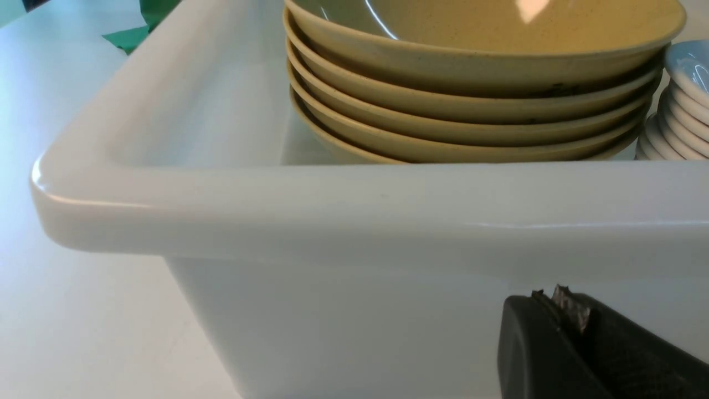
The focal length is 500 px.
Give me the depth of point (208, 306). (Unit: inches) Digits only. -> 7.8
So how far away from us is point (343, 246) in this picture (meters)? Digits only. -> 0.136
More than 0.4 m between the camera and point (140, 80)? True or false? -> False.
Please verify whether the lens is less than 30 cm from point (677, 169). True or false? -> True.
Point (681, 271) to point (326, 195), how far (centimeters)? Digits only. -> 9.9
